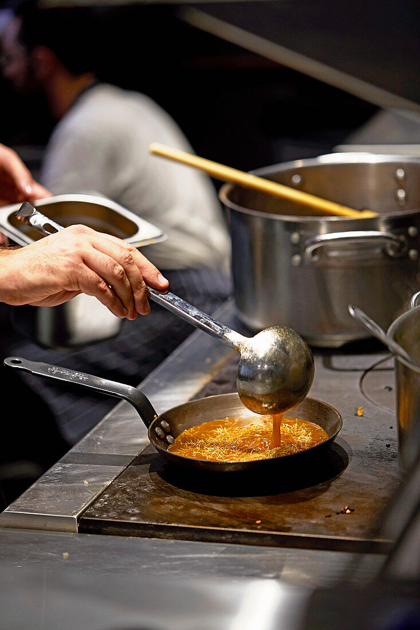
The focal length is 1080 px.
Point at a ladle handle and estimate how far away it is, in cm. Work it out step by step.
Pixel: (153, 294)
Edge pixels: (19, 209), (240, 345)
Size in the image = sqrt((240 - 19)**2 + (345 - 209)**2) = 259 px
Physical size ~ 29.6 cm
Depth = focal length * physical size / size in the image = 1080 * 29.6 / 259 = 123.4 cm
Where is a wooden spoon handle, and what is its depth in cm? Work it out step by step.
Pixel: (258, 184)
Edge pixels: (149, 148), (374, 216)
Size in the image = sqrt((374 - 149)**2 + (216 - 148)**2) = 235 px
Physical size ~ 35.3 cm
Depth = focal length * physical size / size in the image = 1080 * 35.3 / 235 = 162.2 cm
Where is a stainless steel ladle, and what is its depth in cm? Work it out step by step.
Pixel: (259, 353)
Edge pixels: (23, 207), (307, 390)
Size in the image = sqrt((307 - 23)**2 + (390 - 207)**2) = 338 px
Physical size ~ 38.0 cm
Depth = focal length * physical size / size in the image = 1080 * 38.0 / 338 = 121.4 cm
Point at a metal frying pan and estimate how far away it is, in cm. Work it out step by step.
Pixel: (191, 417)
Edge pixels: (4, 364), (327, 447)
Size in the image = sqrt((327 - 4)**2 + (447 - 364)**2) = 333 px
Physical size ~ 39.3 cm
Depth = focal length * physical size / size in the image = 1080 * 39.3 / 333 = 127.5 cm
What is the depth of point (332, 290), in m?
1.503
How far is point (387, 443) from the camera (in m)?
1.276
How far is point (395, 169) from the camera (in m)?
1.684
